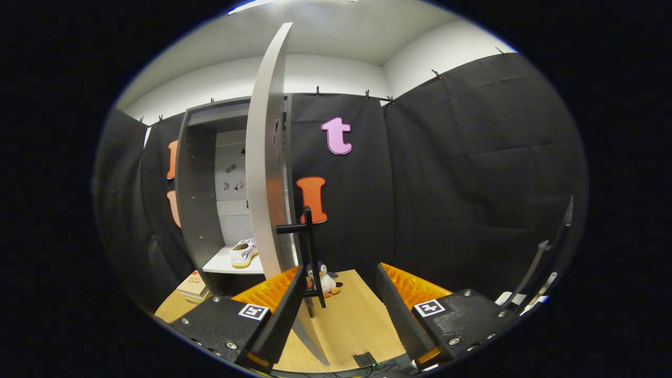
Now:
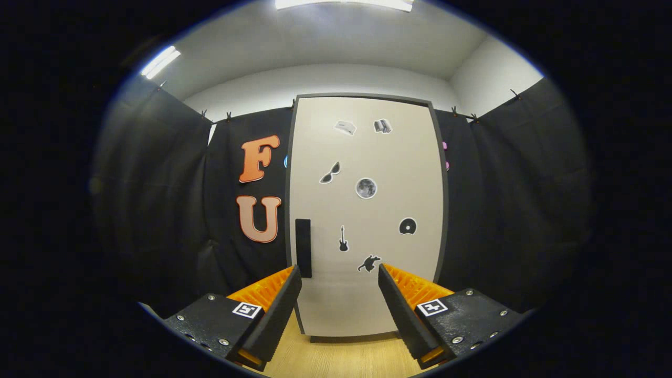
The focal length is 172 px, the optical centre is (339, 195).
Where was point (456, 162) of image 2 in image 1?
[360, 143]
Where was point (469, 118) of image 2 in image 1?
[384, 101]
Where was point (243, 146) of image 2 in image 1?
[169, 145]
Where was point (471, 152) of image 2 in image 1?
[380, 132]
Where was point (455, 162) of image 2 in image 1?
[359, 143]
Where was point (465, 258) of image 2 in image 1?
[380, 234]
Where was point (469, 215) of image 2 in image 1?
[377, 193]
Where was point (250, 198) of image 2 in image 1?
[175, 192]
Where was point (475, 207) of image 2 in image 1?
[384, 184]
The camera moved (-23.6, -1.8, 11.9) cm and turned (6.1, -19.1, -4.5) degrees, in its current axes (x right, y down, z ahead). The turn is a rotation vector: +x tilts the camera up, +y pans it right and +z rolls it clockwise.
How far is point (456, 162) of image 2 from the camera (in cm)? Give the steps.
Match in image 1: (360, 143)
Lens distortion: too large to triangulate
Depth: about 97.3 cm
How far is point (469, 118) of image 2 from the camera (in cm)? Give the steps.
Match in image 1: (384, 101)
Lens distortion: too large to triangulate
Depth: about 99.6 cm
